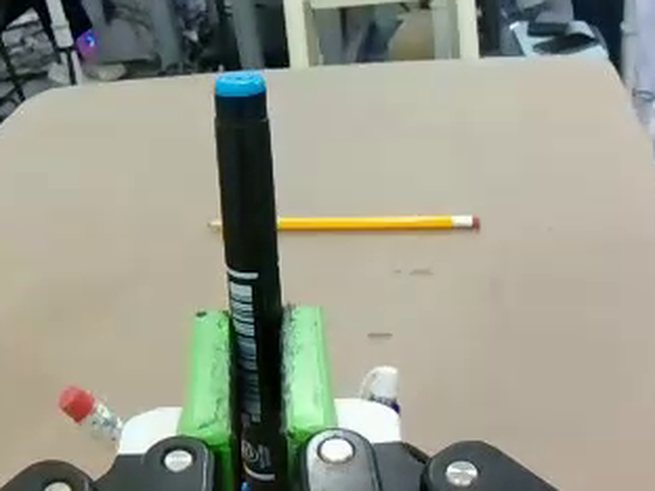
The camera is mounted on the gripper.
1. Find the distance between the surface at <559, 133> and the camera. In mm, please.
~575 mm
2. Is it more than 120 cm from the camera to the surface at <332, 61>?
yes
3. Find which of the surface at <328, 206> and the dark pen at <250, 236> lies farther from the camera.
the surface at <328, 206>
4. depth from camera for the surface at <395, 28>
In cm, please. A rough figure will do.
~251 cm
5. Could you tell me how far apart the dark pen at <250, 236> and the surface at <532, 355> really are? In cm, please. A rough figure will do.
~30 cm
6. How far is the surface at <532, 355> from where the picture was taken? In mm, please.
~392 mm
